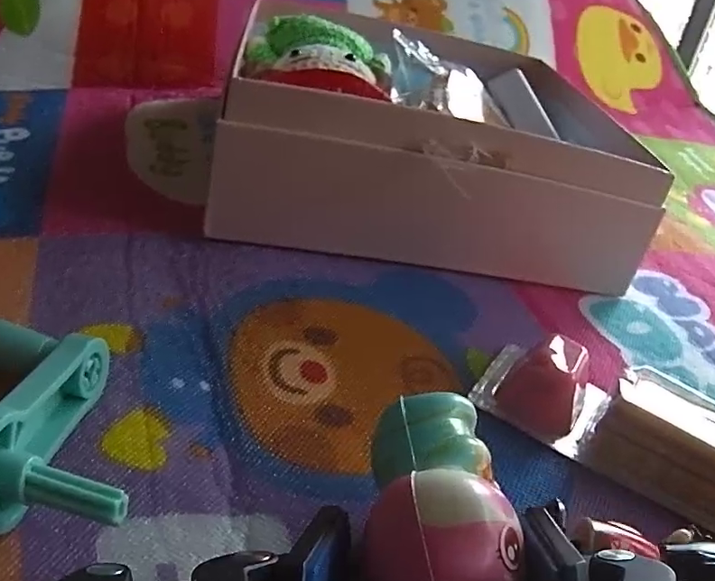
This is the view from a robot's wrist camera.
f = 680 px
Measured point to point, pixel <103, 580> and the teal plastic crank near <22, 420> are 2.9 inches apart.
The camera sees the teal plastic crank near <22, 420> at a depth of 5.7 inches.
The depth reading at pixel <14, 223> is 10.1 inches.
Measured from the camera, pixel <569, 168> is 10.6 inches away.
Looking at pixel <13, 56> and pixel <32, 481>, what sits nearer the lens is pixel <32, 481>.
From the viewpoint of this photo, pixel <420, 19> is 20.4 inches away.
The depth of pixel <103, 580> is 3.4 inches.
